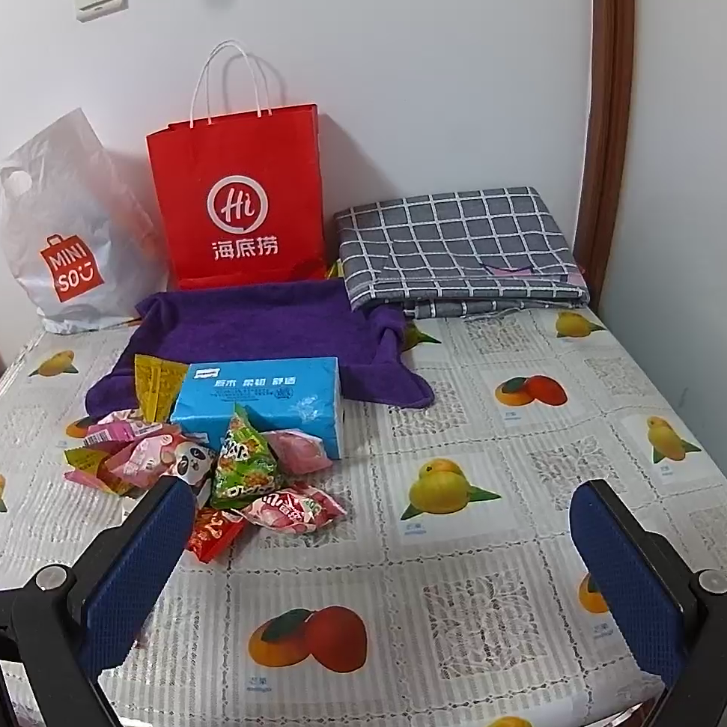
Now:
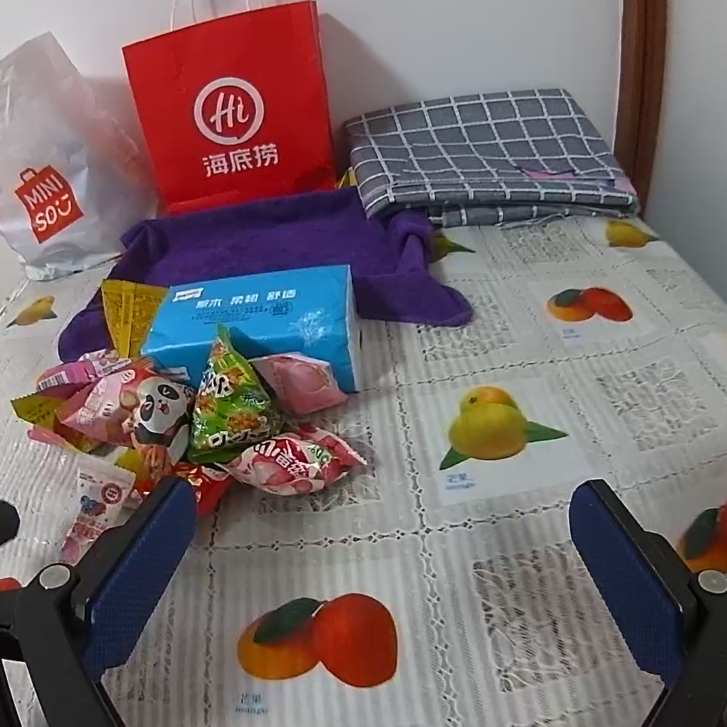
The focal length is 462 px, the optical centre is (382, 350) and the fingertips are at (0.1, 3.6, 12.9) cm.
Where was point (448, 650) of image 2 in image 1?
[403, 648]
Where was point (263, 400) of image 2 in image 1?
[272, 464]
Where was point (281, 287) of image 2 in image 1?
[284, 375]
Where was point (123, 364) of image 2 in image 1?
[156, 428]
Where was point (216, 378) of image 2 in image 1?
[236, 446]
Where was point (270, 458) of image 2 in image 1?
[274, 507]
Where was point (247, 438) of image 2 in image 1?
[257, 491]
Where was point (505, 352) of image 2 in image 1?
[457, 431]
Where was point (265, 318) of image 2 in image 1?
[271, 400]
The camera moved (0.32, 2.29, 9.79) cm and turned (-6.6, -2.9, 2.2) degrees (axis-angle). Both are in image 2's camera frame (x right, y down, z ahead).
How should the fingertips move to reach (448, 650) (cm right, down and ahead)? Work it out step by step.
Same point in image 1: (403, 648)
Lens distortion: too large to triangulate
Depth ≈ 19.1 cm
Right of the camera ≈ 3.2 cm
Down from the camera ≈ 14.8 cm
Offset = (right, down, depth) - fingertips = (3.2, 14.8, 19.1) - (0.1, 3.6, 12.9) = (3.1, 11.2, 6.2) cm
Between the fingers? no
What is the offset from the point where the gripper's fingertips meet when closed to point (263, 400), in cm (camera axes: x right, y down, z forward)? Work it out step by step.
Same point in image 1: (272, 464)
Lens distortion: too large to triangulate
Depth ≈ 26.2 cm
Right of the camera ≈ -6.9 cm
Down from the camera ≈ 3.0 cm
Offset = (right, down, depth) - fingertips = (-6.9, 3.0, 26.2) - (0.1, 3.6, 12.9) = (-7.0, -0.6, 13.3) cm
Between the fingers? no
